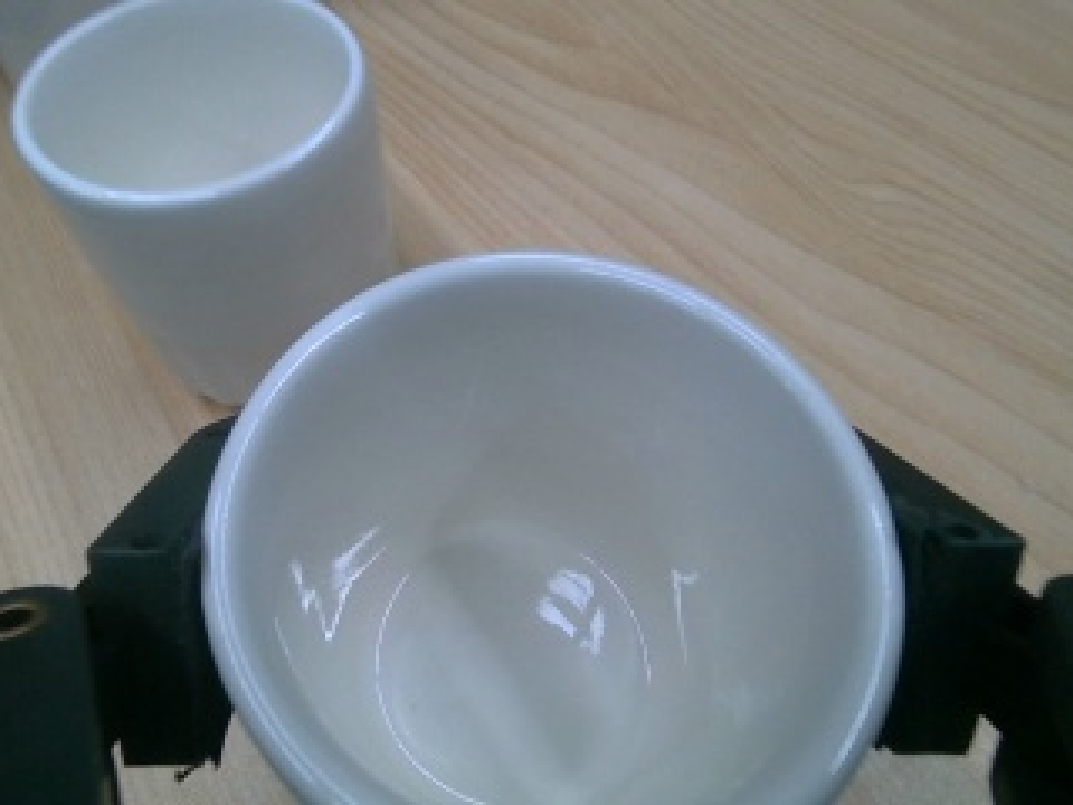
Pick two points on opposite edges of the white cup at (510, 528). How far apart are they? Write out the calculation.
Actual size: about 6.8 cm
Endpoints: (206, 528), (893, 528)
Size in pixels = 893 - 206 = 687 px
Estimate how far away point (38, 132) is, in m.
0.125
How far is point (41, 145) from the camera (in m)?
0.124
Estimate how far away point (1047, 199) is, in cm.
20.0
